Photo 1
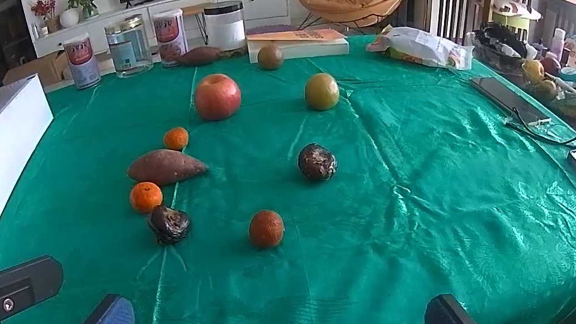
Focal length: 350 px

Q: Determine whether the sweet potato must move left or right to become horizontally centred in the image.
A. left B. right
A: B
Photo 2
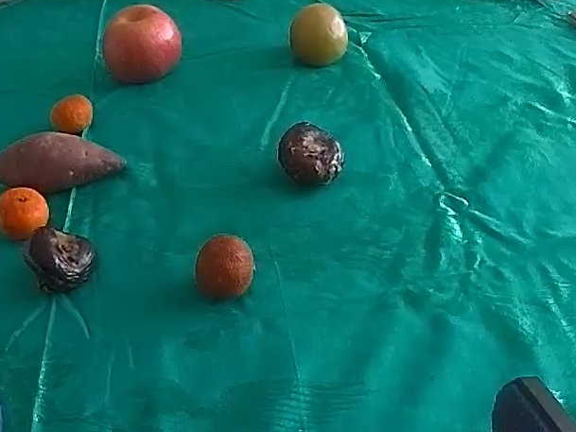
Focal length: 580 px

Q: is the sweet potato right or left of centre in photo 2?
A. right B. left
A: B
